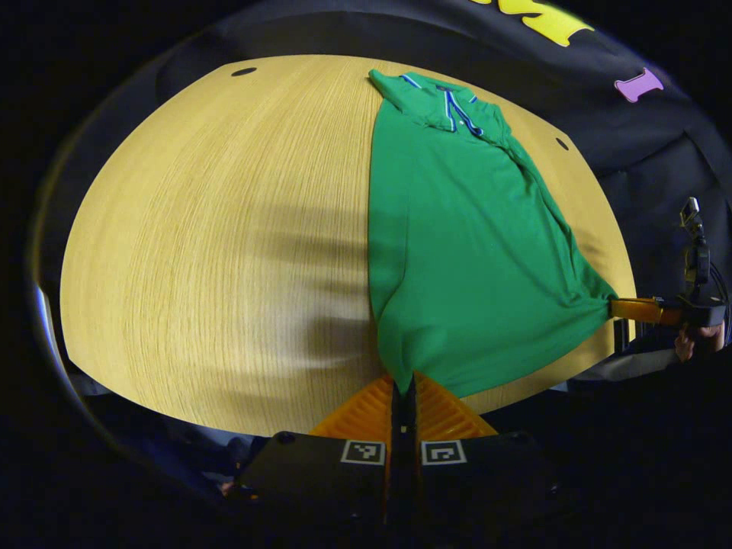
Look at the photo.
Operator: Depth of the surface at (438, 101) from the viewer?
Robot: Its depth is about 0.301 meters.
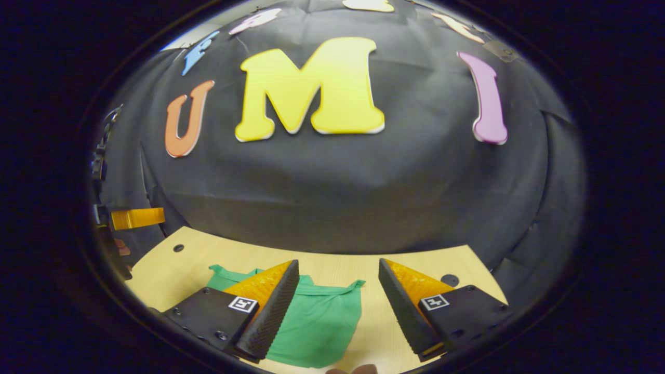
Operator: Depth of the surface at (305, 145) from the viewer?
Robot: Its depth is about 0.332 meters.
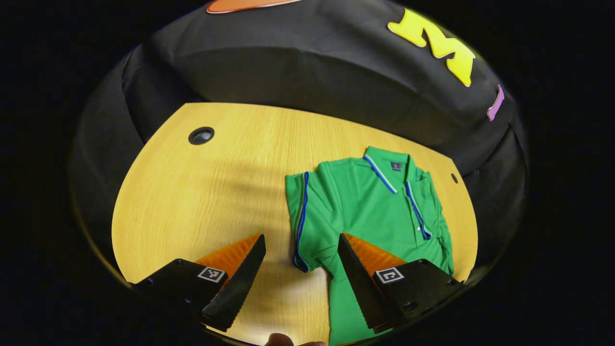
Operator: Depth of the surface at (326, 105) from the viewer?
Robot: Its depth is about 0.340 meters.
